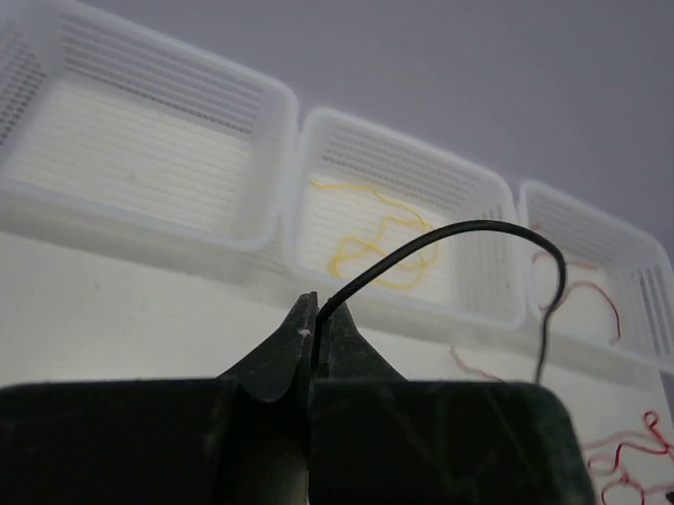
Estimate depth: the point at (112,266). Answer in m. Number only.
Answer: 0.478
Estimate depth: the point at (537,141). Answer in m. Number only.
Answer: 0.602
Estimate depth: the point at (178,334). Answer in m. Number only.
Answer: 0.477
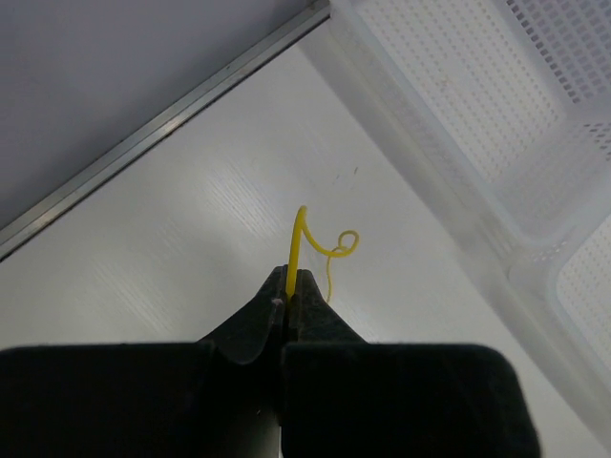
Estimate depth: the point at (219,28). Answer in m. Number only.
Answer: 0.341
Estimate depth: the point at (305,293). Answer in m. Number only.
Answer: 0.111
Estimate depth: the point at (477,146). Answer in m. Number only.
Answer: 0.445
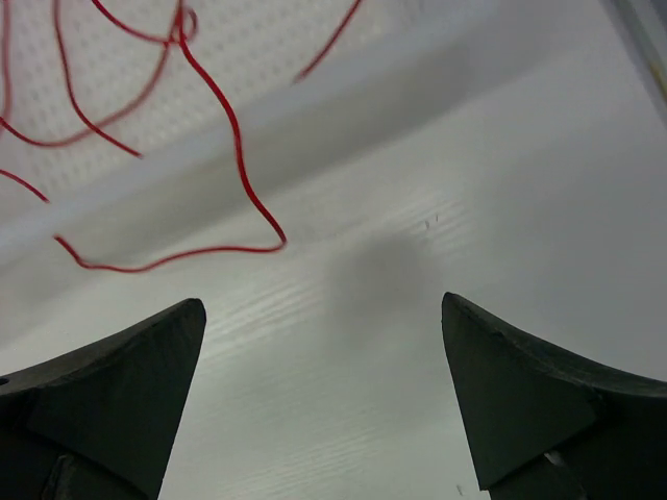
Estimate depth: the point at (16,267). Answer in m. Number only.
Answer: 0.291
Estimate depth: the point at (499,440). Answer in m. Number only.
Answer: 0.098
Estimate depth: the point at (280,151). Answer in m. Number only.
Answer: 0.261
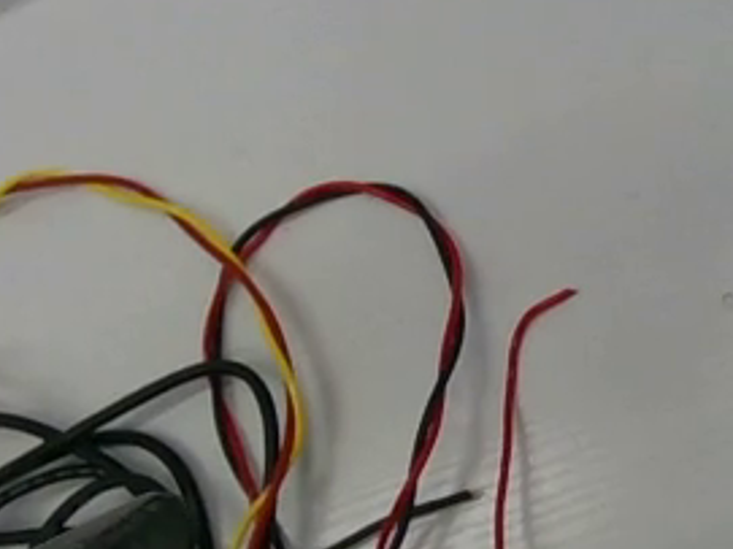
Estimate depth: the point at (261,231). Answer in m. Number only.
Answer: 0.378
Estimate depth: the point at (361,501). Answer in m. Number only.
Answer: 0.343
Estimate depth: the point at (233,301). Answer in m. Number only.
Answer: 0.378
